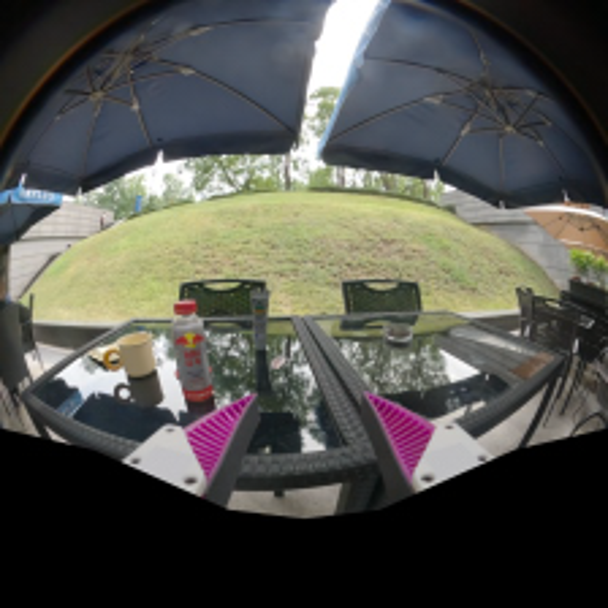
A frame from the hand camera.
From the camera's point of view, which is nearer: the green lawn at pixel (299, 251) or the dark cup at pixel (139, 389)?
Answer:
the dark cup
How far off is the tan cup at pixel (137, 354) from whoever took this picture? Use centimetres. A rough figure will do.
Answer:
approx. 42 centimetres
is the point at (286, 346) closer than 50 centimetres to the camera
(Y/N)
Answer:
N
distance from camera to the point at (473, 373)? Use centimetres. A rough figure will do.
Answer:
approx. 44 centimetres
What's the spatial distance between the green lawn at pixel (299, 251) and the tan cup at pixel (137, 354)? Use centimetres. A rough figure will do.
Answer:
approx. 376 centimetres
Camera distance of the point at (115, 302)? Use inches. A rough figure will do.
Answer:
approx. 119 inches
